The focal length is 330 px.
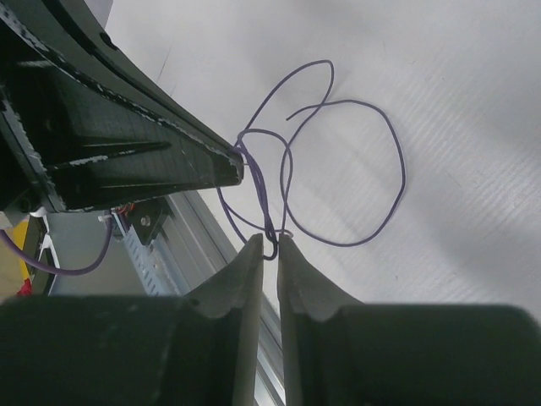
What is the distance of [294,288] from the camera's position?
86mm

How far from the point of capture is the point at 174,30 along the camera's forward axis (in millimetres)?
393

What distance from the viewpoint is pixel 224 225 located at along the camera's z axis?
331mm

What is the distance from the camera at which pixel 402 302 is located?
213mm

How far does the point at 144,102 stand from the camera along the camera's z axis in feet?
0.436

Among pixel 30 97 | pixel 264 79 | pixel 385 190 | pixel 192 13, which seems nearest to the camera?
pixel 30 97

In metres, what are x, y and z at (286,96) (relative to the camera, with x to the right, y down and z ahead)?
(0.013, -0.094, 0.277)

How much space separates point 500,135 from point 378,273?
0.358ft

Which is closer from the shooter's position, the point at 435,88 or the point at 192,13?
the point at 435,88

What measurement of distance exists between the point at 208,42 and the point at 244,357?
0.346 meters

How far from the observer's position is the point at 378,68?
224 mm

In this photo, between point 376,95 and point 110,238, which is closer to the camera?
point 376,95

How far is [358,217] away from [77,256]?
56.4 centimetres

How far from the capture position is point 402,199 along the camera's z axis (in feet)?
0.700

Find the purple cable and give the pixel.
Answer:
[403,173]

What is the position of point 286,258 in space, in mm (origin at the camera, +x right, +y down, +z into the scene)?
(5, 17, 112)

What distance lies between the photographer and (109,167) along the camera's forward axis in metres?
0.145

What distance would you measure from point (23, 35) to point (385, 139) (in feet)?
0.639
